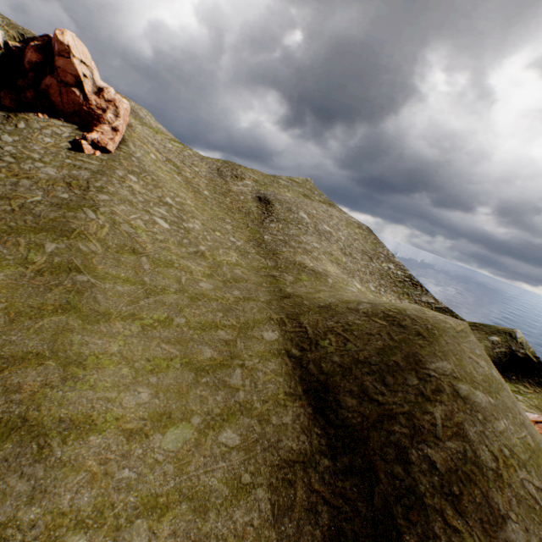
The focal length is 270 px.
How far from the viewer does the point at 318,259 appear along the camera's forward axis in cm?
3347

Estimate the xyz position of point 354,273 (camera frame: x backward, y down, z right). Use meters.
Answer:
(-39.38, 0.31, 12.12)

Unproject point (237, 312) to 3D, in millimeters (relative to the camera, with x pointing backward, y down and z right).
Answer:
(-20484, 3105, -2529)

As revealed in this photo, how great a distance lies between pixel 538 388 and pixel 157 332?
37.3 metres

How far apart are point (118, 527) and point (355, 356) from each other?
518 inches

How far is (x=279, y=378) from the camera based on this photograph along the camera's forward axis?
628 inches

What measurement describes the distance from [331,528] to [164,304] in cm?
1467

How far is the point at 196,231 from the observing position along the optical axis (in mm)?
28203

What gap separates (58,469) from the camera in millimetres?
10055

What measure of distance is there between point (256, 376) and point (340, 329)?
6571 mm

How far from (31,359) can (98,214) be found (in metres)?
12.3

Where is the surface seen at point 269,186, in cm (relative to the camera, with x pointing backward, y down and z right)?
(-5297, -1647, -25)

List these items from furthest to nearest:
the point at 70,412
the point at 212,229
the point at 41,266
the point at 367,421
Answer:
1. the point at 212,229
2. the point at 41,266
3. the point at 367,421
4. the point at 70,412

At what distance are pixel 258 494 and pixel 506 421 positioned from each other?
13723mm

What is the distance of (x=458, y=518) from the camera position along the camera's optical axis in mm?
11266

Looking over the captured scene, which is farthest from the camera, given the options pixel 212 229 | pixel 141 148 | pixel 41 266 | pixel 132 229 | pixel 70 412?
pixel 141 148

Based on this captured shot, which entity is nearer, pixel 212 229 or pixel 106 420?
pixel 106 420

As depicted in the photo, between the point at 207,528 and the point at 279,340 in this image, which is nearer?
the point at 207,528

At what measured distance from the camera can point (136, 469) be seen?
11.0 m

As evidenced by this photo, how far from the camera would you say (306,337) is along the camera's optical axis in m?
18.5

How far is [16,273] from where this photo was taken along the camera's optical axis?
15.4m

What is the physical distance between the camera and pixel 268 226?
37062mm
